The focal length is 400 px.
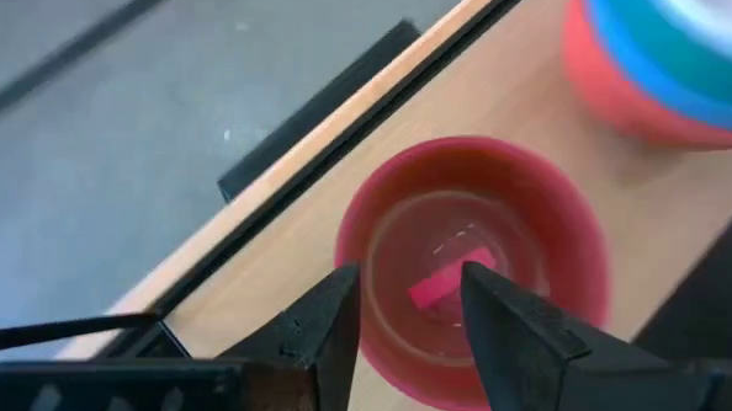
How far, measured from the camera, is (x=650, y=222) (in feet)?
0.794

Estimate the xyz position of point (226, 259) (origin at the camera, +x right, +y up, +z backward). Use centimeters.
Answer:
(-8.4, -3.2, -24.0)

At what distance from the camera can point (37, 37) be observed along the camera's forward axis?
3.636 ft

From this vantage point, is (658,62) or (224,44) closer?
(658,62)

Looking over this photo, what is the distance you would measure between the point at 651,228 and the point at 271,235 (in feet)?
0.768

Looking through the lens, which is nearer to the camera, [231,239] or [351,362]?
[351,362]

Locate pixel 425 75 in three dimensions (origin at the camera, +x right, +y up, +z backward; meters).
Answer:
(0.040, 0.086, -0.265)

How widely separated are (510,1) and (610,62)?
0.405ft

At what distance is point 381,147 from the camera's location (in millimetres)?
253

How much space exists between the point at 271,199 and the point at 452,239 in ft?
0.370

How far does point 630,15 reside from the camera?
16.6 cm

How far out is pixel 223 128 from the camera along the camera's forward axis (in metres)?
1.018

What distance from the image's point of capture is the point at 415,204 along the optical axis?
221 millimetres

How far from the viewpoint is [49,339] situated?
14.9 cm

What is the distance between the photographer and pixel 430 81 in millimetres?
261

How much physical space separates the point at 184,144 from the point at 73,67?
0.409 meters

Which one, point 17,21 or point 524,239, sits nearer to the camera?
point 524,239

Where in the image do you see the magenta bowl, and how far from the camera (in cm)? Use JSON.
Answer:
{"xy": [574, 247], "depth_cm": 18.0}
